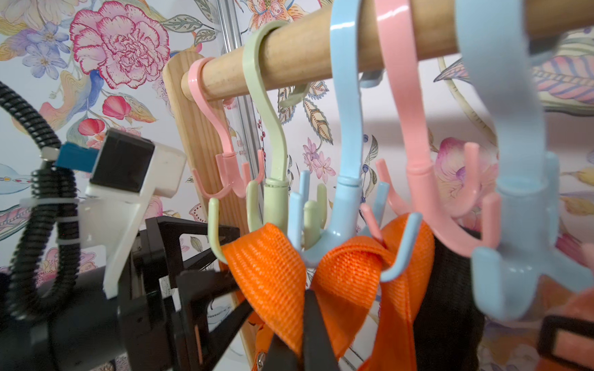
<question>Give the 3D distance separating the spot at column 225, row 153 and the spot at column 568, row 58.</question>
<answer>301 mm</answer>
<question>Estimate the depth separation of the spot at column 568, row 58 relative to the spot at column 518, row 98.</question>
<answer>121 mm</answer>
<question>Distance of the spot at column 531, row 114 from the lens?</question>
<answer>64 mm</answer>
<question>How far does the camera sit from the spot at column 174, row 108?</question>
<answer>198 mm</answer>
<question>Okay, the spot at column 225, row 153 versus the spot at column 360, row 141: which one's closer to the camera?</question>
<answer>the spot at column 360, row 141</answer>
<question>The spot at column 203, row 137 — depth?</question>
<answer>211 mm</answer>
